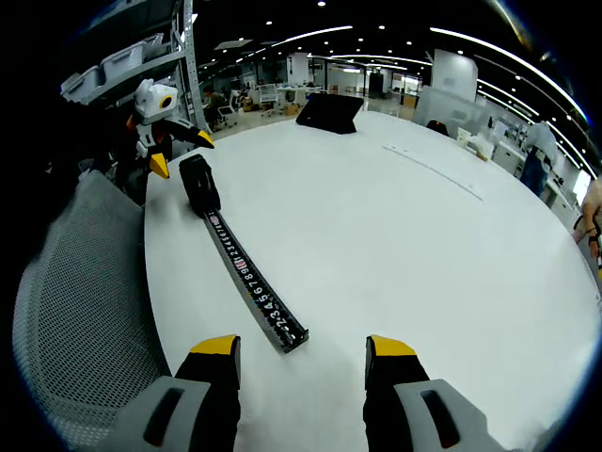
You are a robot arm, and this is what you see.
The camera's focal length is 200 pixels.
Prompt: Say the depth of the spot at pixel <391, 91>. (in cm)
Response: 418.1

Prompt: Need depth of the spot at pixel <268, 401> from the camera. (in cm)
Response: 11.4

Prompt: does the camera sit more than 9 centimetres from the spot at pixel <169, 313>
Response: Yes.

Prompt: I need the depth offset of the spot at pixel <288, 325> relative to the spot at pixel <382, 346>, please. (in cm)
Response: 6.9

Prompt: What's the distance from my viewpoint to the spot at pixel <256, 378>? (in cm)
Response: 12.9

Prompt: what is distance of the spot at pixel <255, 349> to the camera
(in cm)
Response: 14.6

